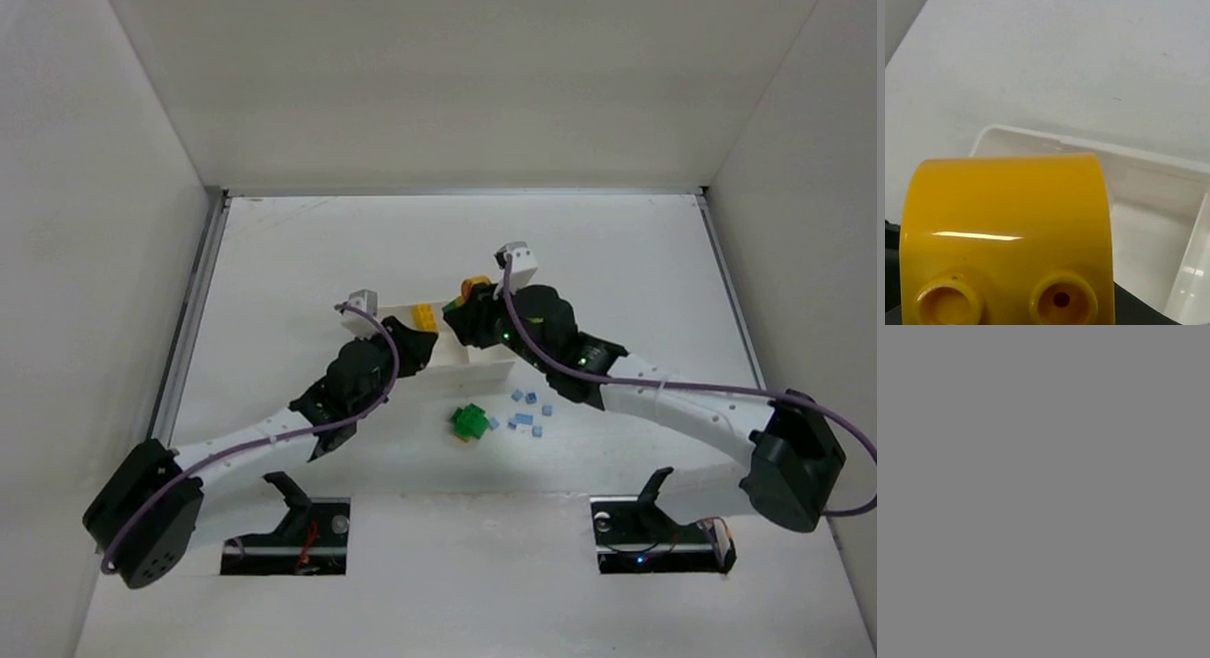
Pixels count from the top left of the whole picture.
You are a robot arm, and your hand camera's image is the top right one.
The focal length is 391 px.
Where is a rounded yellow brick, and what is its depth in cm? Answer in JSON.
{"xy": [1008, 217], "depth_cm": 7.4}
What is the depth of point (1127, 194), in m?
0.336
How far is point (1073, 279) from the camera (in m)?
0.070
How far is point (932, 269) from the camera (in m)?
0.072
